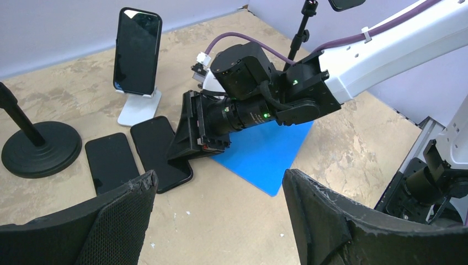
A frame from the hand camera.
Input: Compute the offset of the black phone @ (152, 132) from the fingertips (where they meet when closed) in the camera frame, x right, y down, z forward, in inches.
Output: (-6.3, -1.1, 12.6)
